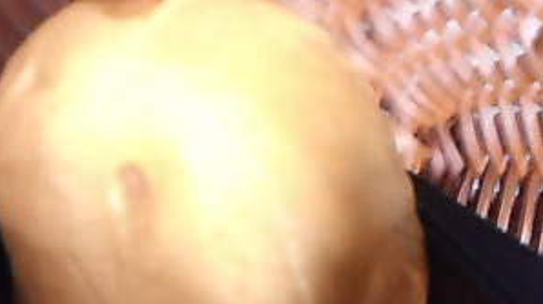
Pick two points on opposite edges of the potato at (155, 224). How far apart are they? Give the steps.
True span ~ 5.2 cm
Edges: (2, 229), (415, 218)
Span in pixels = sqrt((415 - 2)**2 + (229 - 218)**2) = 413 px
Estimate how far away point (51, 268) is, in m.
0.10
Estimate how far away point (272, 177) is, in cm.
9.0
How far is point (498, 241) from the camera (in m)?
0.10
